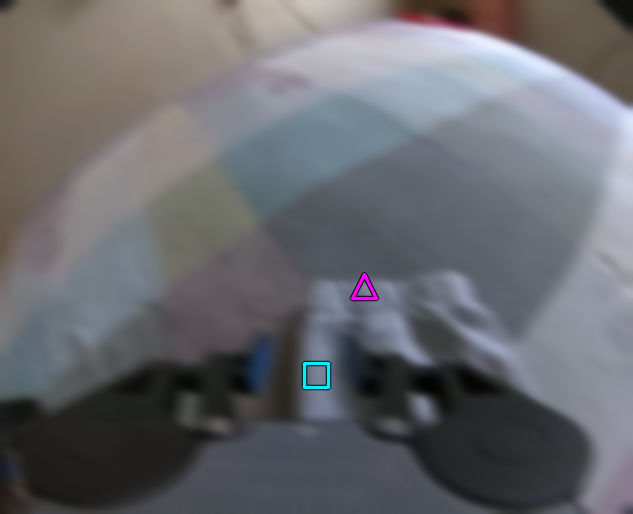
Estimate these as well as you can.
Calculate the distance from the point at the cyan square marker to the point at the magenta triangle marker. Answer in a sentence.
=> The segment joining the point at the cyan square marker and the point at the magenta triangle marker has a length of 0.078 m.
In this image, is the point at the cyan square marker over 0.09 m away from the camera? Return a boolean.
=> true
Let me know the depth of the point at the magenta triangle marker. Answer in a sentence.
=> From the look of it, the point at the magenta triangle marker is 0.218 m from the camera.
